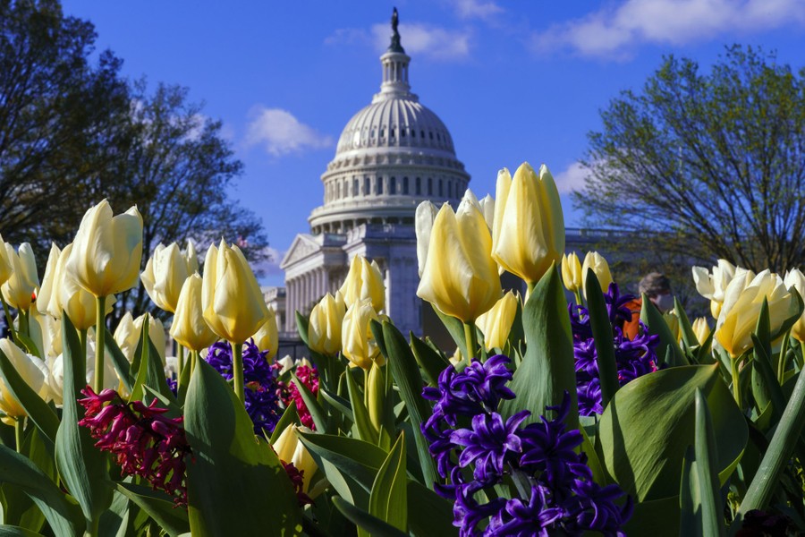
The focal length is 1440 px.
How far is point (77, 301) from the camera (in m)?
1.107
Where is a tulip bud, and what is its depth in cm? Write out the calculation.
Location: (460, 264)
Edges: (462, 320), (465, 194)
Size in the image = sqrt((465 - 462)^2 + (320 - 194)^2) = 126 px
Physical size ≈ 7.6 cm
Distance = focal length * physical size / size in the image = 1440 * 7.6 / 126 = 86.9 cm
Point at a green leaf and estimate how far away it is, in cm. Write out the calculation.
Location: (77, 438)
Edges: (64, 314), (89, 524)
Size in the image = sqrt((89 - 64)^2 + (524 - 314)^2) = 211 px
Physical size ≈ 13.2 cm
Distance = focal length * physical size / size in the image = 1440 * 13.2 / 211 = 90.1 cm
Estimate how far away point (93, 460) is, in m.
0.898
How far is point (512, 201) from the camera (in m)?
0.849
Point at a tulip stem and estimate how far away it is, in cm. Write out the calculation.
Location: (99, 342)
Edges: (98, 393), (101, 296)
Size in the image = sqrt((101 - 98)^2 + (393 - 296)^2) = 97 px
Physical size ≈ 6.7 cm
Distance = focal length * physical size / size in the image = 1440 * 6.7 / 97 = 99.5 cm
